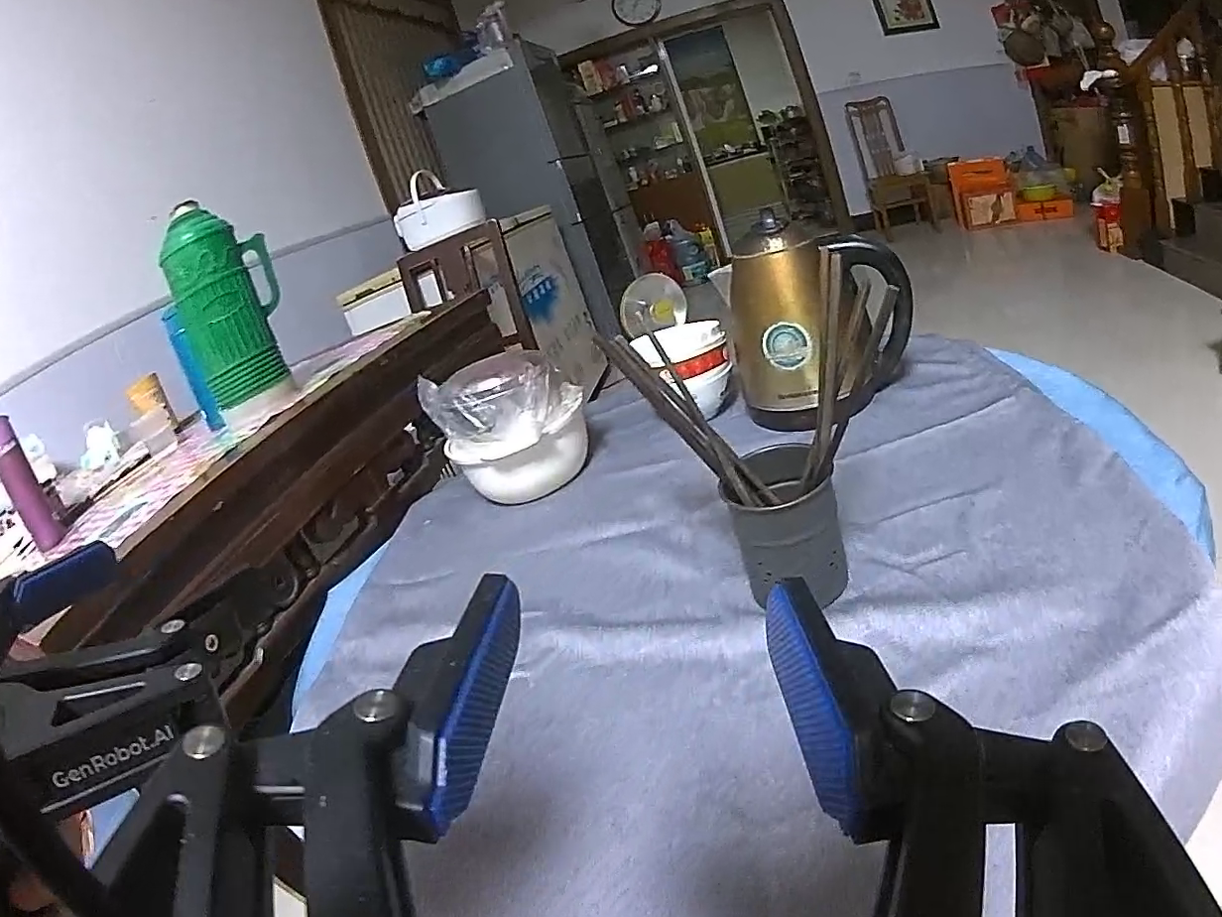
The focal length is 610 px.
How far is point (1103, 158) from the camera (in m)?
3.219
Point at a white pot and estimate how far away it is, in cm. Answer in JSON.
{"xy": [430, 218], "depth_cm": 193.2}
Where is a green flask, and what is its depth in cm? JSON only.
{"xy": [221, 313], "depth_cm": 68.4}
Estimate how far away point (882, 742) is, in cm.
7.7
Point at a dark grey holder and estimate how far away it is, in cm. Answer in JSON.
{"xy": [794, 541], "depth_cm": 38.5}
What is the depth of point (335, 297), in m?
2.104
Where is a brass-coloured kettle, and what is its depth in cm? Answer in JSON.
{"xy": [778, 308], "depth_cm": 61.4}
